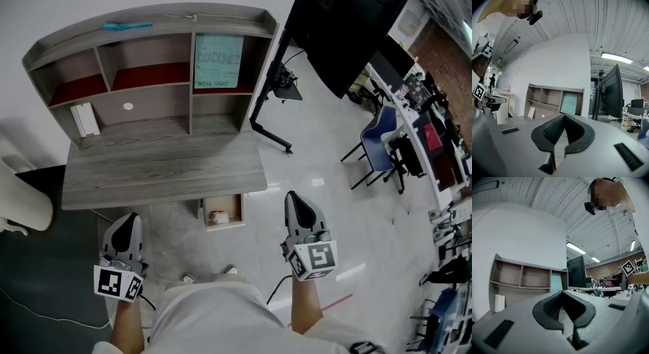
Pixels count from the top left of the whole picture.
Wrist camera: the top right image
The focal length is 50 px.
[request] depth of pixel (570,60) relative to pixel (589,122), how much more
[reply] roughly 74.7 centimetres
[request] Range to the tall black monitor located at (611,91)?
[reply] roughly 57.9 centimetres
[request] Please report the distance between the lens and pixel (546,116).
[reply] roughly 76.1 centimetres
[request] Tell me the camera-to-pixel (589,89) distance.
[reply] roughly 62.4 centimetres
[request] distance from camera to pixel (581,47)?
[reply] roughly 80.2 centimetres
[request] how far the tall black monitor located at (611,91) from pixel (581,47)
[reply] roughly 96.3 centimetres
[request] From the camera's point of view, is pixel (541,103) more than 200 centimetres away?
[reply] no
